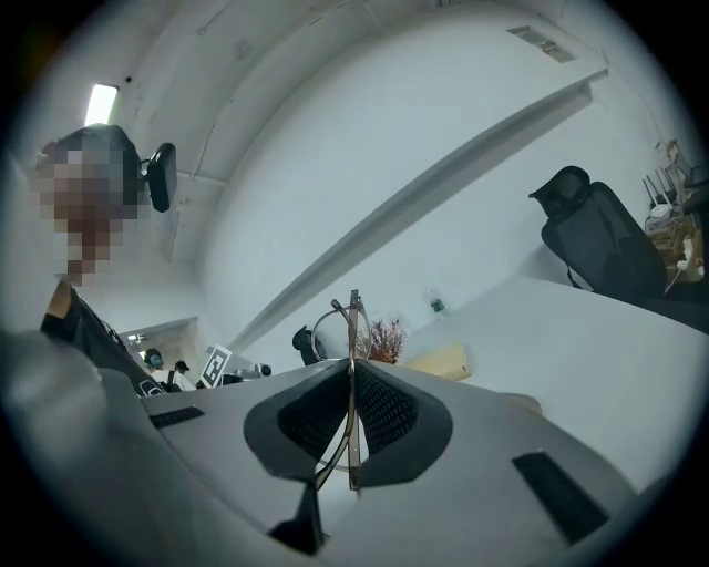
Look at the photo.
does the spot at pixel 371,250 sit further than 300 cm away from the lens no
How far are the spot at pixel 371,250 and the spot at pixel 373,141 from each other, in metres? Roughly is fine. 0.69 m or so.
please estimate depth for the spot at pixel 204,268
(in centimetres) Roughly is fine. About 201 cm from the camera.
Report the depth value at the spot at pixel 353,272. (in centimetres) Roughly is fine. I'd say 114 cm.
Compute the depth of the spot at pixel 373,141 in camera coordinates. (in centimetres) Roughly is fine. About 83 cm.
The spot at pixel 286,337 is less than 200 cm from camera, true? yes
